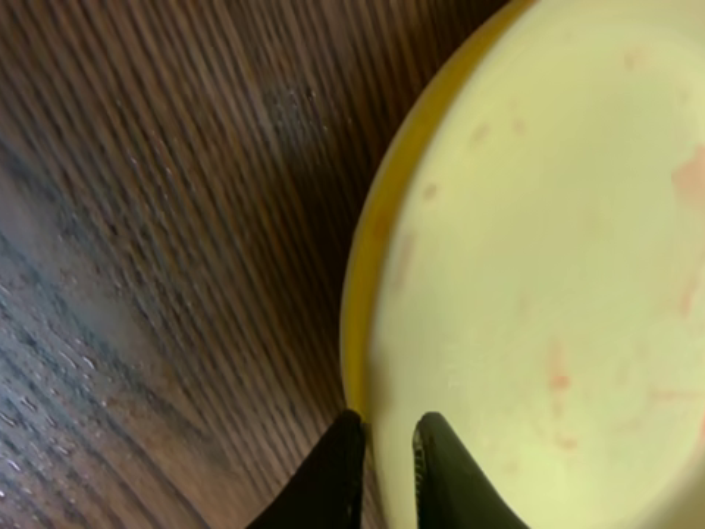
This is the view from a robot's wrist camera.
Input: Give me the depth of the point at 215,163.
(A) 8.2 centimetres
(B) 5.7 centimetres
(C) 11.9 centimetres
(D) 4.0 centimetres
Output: C
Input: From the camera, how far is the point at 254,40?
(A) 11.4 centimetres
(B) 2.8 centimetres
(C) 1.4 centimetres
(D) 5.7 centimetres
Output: A
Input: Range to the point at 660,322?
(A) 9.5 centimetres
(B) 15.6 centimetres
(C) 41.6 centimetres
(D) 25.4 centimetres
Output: B
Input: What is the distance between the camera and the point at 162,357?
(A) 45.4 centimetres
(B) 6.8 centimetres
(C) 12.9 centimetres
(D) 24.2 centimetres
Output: C
